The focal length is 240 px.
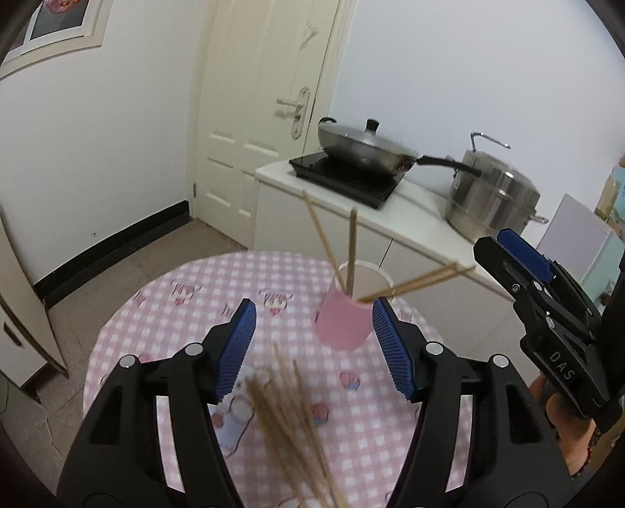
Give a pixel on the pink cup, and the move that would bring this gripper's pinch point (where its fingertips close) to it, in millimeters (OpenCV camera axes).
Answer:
[346,315], offset (37, 53, 145)

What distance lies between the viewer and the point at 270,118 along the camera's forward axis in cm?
105.8

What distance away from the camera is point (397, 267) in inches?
21.38

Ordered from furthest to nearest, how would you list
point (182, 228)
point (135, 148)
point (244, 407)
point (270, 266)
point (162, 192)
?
point (182, 228)
point (162, 192)
point (135, 148)
point (270, 266)
point (244, 407)

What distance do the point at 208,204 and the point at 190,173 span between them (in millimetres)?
264

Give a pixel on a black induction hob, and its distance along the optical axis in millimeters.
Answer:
(348, 178), 617 millimeters

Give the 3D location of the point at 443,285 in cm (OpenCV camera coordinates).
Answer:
(29.9, 10.5, 50.0)

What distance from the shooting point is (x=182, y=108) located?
3.960ft

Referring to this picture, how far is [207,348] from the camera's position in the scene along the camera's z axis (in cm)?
7.7

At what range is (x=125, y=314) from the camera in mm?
267

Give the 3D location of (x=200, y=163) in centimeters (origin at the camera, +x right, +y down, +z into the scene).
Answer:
(-74.8, -50.8, 141.5)

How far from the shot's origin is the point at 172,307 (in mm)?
308

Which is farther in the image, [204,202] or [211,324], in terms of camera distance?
[204,202]

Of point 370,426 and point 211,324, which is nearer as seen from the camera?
point 370,426

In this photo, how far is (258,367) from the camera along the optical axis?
0.273 metres

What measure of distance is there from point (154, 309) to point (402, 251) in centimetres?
49.9

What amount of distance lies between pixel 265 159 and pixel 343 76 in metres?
0.575

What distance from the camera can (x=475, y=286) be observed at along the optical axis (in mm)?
460

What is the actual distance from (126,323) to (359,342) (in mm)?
340
